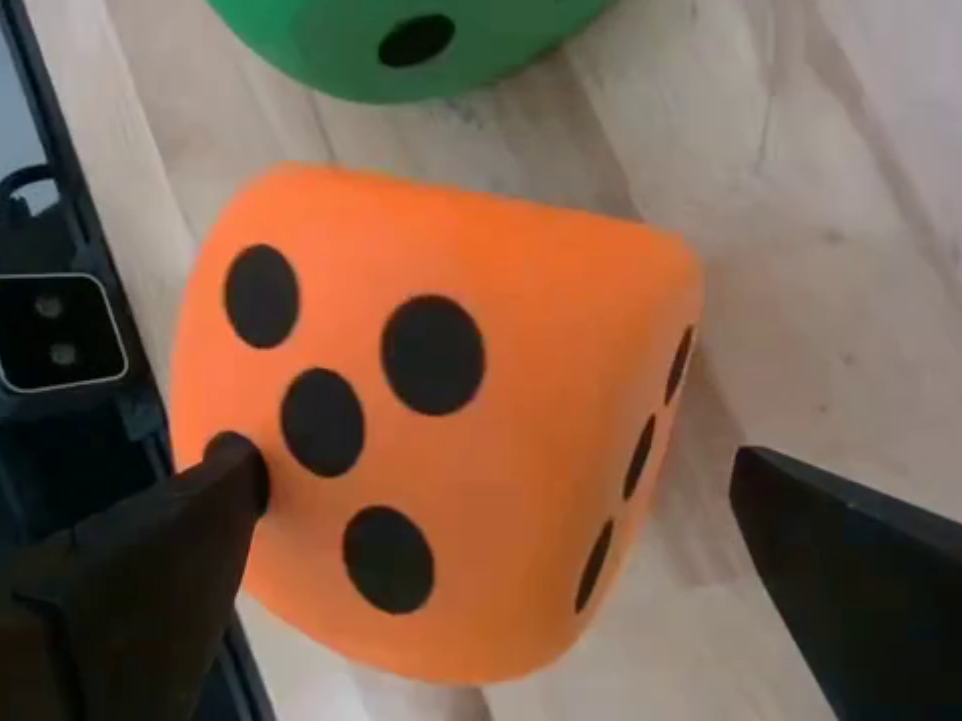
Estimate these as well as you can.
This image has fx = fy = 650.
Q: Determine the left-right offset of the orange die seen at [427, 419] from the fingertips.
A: Left: 11 mm.
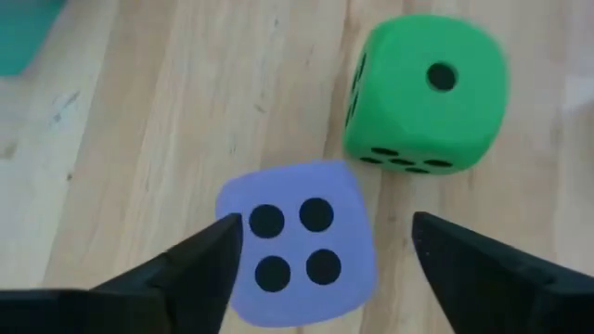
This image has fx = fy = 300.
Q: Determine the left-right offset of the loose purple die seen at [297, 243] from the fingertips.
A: Left: 11 mm.
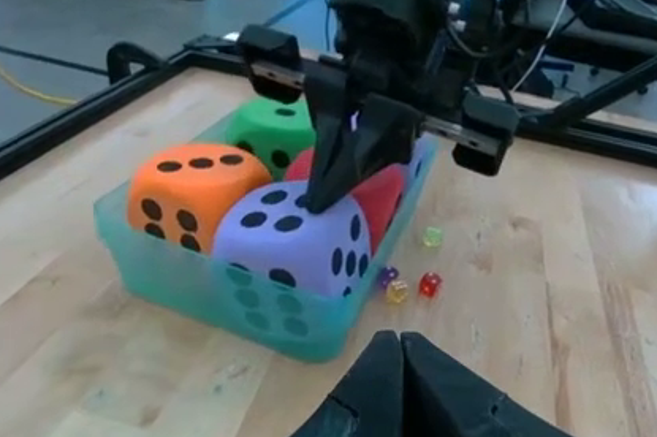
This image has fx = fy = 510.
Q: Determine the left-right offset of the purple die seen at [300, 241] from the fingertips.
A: Left: 41 mm.
